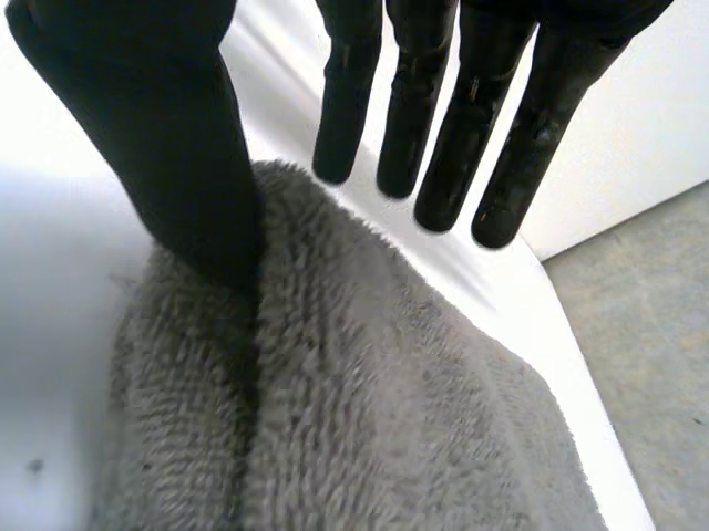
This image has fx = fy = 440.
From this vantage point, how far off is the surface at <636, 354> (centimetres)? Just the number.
66.1
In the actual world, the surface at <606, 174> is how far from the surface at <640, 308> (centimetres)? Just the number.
22.5
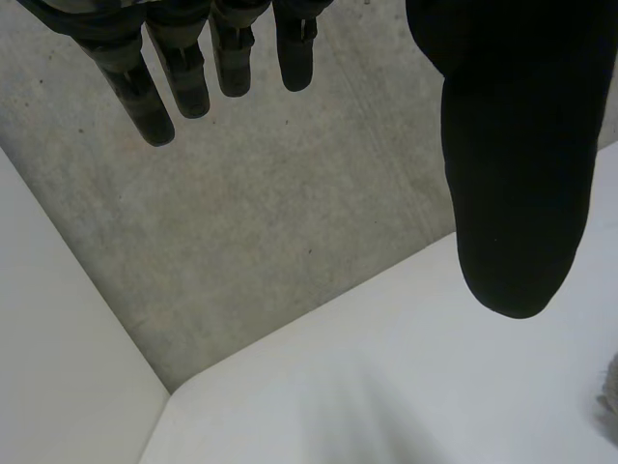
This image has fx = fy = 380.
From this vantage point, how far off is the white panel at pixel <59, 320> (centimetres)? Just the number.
53.5
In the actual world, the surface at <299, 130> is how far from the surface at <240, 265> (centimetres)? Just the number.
25.9
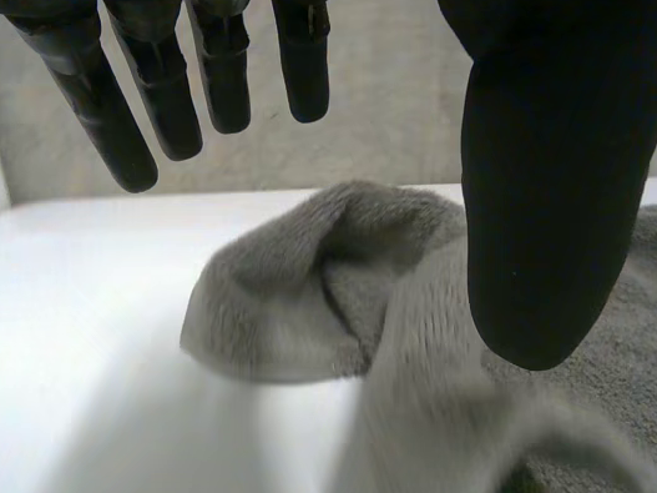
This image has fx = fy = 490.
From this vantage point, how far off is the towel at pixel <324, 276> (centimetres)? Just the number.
29.9
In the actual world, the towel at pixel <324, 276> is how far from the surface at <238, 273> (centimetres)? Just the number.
6.1
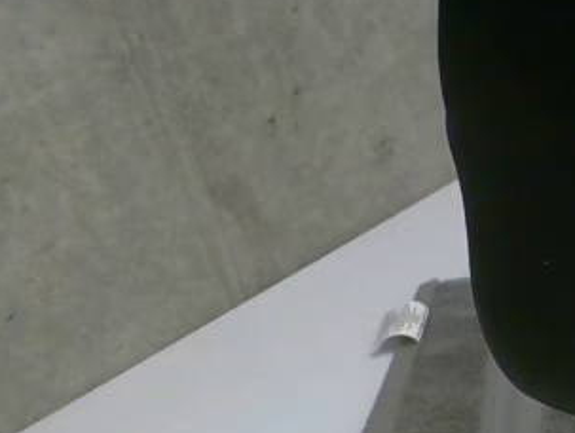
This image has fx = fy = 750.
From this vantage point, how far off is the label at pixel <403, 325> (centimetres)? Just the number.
59.1
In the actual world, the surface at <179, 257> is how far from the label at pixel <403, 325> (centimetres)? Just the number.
22.8
